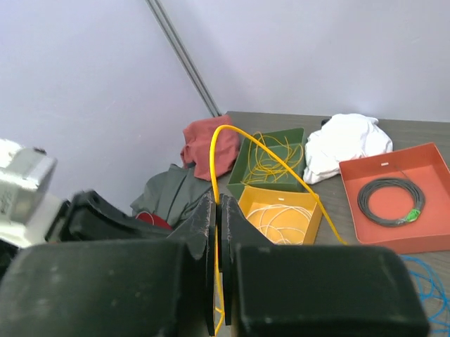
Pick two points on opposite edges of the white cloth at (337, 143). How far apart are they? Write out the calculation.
Real size ≈ 18.5 cm
Edge pixels: (305, 157), (378, 126)
Size in pixels = sqrt((378 - 305)^2 + (157 - 126)^2) = 79 px
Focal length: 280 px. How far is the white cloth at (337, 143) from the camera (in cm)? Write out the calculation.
Depth = focal length * real size / size in pixels = 280 * 18.5 / 79 = 65.6 cm
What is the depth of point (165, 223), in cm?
74.9
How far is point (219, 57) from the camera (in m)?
0.884
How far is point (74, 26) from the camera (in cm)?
70.1
